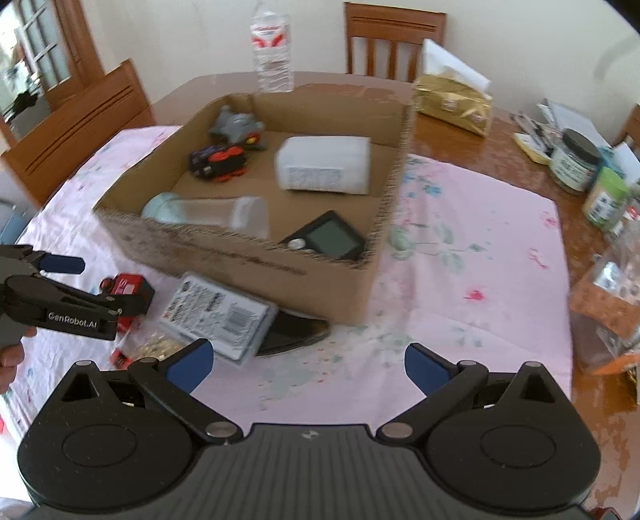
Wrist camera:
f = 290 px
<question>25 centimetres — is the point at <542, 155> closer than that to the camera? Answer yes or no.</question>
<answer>no</answer>
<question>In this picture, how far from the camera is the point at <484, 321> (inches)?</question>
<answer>8.4 inches</answer>
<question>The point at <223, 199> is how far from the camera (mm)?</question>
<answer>222 millimetres</answer>
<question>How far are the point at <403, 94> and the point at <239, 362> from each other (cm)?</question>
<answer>53.4 centimetres</answer>
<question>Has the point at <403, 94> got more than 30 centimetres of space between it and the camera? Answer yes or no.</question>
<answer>yes</answer>
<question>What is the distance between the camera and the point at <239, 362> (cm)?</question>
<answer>19.0 centimetres</answer>
